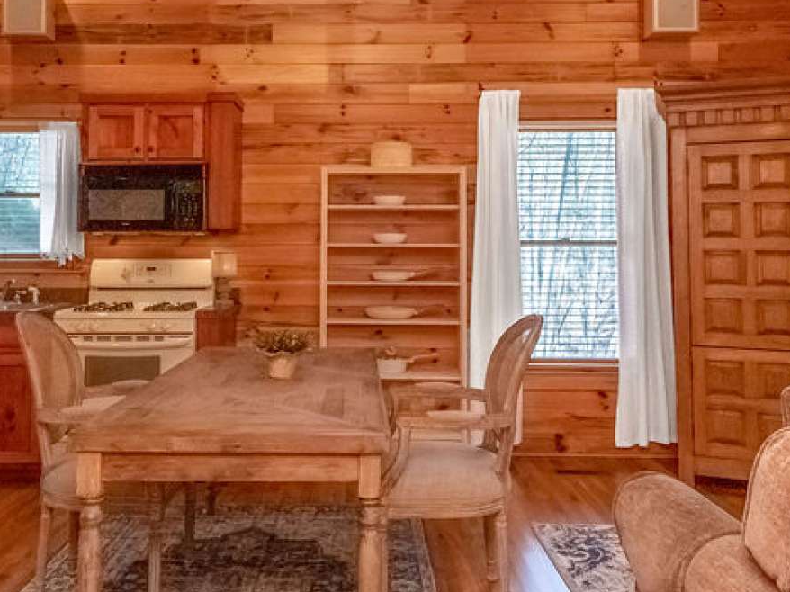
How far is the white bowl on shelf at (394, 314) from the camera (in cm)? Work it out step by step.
Opposite edges: (365, 312), (418, 312)
Physical span ≈ 32.6 cm
Span in the image = 418 - 365 = 53 px
Focal length ≈ 800 px
Distance = focal length * physical span / span in the image = 800 * 32.6 / 53 = 492.1 cm
